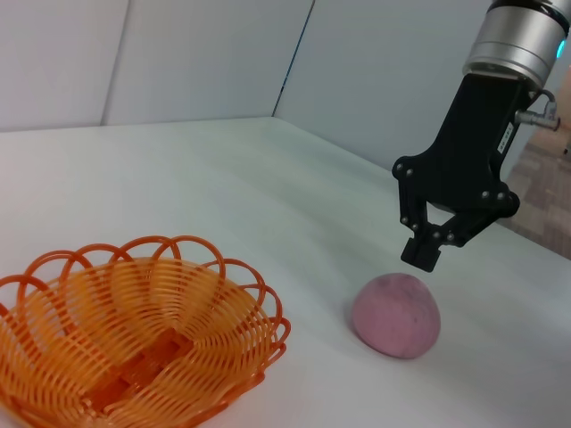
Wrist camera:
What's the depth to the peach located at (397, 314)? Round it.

around 15 in

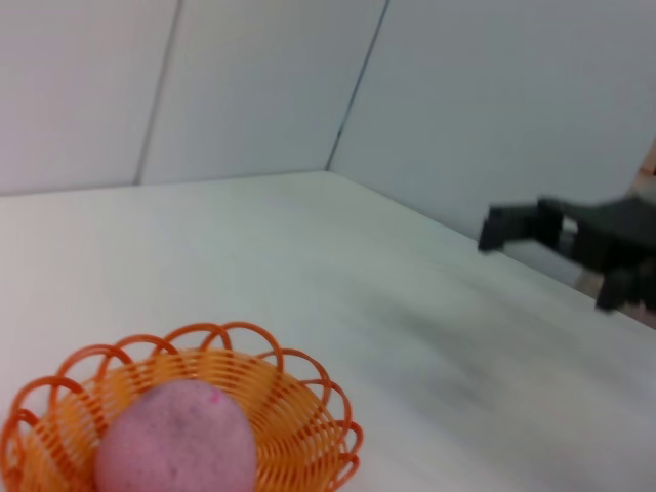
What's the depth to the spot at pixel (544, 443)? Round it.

around 17 in

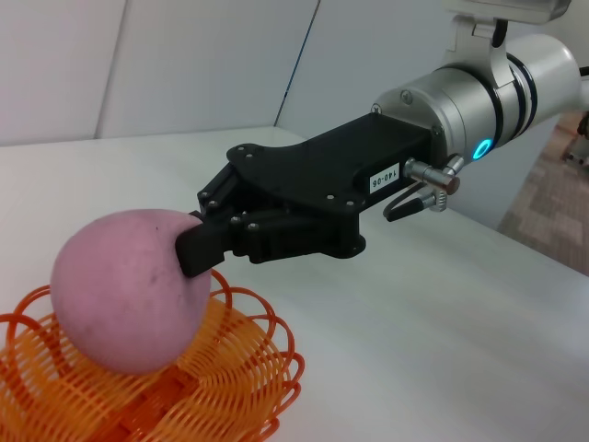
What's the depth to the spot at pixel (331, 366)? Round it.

around 15 in

